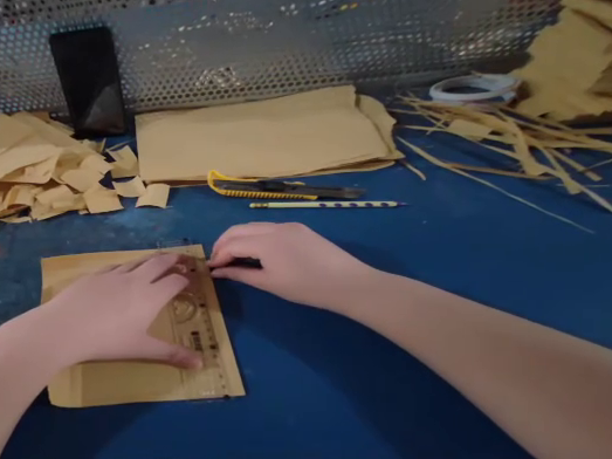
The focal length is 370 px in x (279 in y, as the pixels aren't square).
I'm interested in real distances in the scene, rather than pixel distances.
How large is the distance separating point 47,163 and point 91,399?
1.174 ft

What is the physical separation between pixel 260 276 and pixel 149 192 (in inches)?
7.85

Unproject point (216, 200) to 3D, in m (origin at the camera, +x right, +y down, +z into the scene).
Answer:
(-0.093, -0.045, 0.434)

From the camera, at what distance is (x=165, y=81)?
0.62m

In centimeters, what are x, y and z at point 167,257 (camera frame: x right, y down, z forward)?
(-11.6, 3.2, 32.6)

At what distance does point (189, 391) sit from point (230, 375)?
0.04m

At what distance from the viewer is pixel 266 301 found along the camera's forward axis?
1.086 ft

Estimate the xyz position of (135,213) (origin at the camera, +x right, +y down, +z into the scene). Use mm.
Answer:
(-180, -28, 399)

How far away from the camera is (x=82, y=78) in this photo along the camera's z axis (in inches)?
17.15

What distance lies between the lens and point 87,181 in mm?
404

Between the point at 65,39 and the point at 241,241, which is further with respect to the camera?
the point at 65,39

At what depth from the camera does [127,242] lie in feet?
1.20

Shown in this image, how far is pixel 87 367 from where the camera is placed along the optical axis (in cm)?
26.0

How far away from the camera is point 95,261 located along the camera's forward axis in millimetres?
319

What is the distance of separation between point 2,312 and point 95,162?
270 millimetres

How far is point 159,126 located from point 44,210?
235mm

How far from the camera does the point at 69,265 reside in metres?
0.31

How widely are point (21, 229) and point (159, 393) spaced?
11.24 inches

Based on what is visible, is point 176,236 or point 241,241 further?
point 176,236

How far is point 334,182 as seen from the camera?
0.48 metres
